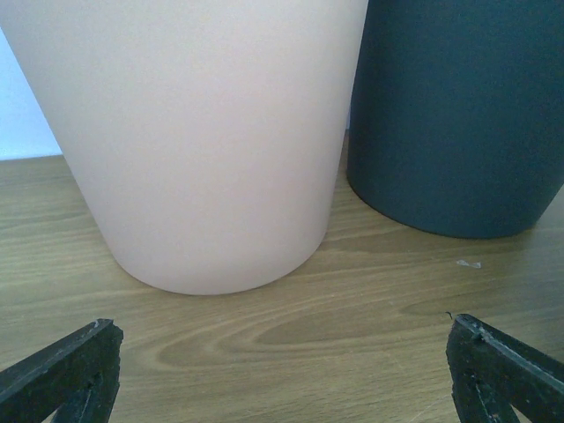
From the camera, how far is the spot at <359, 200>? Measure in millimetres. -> about 329 mm
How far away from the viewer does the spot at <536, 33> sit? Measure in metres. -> about 0.185 m
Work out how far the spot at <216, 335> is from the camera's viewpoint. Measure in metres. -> about 0.214 m
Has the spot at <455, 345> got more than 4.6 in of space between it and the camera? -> no
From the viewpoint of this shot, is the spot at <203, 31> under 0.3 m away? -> yes
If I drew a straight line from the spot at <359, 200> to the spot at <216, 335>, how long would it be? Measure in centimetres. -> about 18.5 cm
